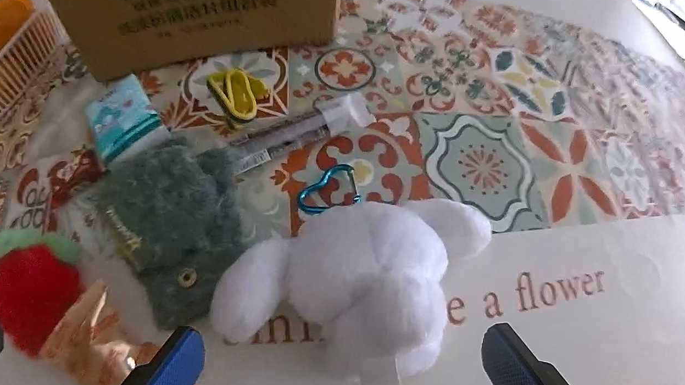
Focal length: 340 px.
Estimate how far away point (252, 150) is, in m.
0.21
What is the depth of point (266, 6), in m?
0.21
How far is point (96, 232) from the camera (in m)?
0.20
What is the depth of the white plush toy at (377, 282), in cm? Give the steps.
Physical size ~ 9.1 cm
Opposite edges: (263, 241), (445, 307)
Apparent size = sqrt((445 - 263)**2 + (307 - 241)**2) = 194 px
Distance from the camera = focal length * physical size / apparent size = 340 * 9.1 / 194 = 15.9 cm
